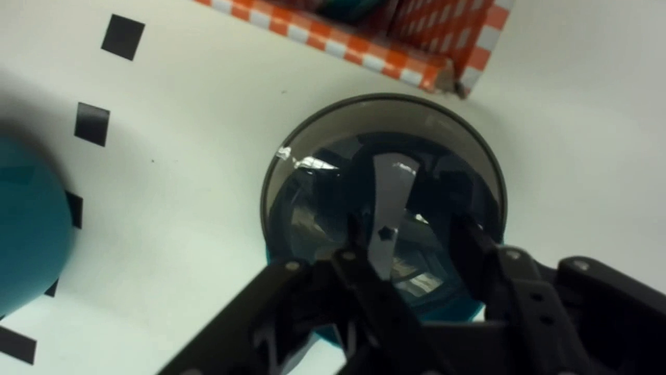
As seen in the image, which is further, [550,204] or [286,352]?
[550,204]

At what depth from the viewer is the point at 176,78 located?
200mm

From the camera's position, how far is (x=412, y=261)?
0.173m

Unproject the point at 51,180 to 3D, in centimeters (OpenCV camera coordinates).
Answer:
(-15.1, -0.4, 20.4)

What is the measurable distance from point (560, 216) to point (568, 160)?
3.0cm

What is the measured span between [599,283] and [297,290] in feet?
0.283

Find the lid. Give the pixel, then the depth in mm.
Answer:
(333, 203), 172 mm

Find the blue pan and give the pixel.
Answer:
(447,309)

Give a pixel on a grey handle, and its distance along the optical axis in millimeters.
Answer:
(390, 208), 167 millimeters

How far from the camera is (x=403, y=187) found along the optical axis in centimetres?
16.5

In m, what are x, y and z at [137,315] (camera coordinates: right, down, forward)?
(-0.118, 0.076, 0.228)

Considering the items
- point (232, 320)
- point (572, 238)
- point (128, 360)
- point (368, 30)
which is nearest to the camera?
point (232, 320)

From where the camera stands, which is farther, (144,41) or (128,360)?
(128,360)

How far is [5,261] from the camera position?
17.2 cm

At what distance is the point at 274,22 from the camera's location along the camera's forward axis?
0.100 meters

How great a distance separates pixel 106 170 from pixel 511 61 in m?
0.222

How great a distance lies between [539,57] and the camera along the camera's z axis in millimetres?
187

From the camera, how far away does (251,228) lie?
213 mm

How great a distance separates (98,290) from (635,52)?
0.314 m

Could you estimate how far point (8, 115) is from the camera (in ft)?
0.690
